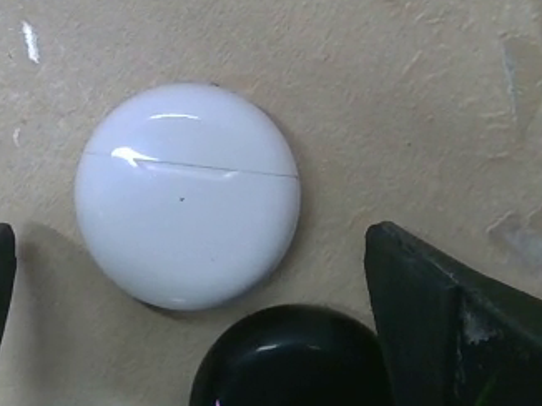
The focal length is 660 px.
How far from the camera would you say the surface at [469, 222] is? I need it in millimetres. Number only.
159

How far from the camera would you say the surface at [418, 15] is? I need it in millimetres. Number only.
155

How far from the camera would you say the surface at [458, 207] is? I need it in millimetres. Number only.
159

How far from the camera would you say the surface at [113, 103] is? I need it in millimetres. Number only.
153

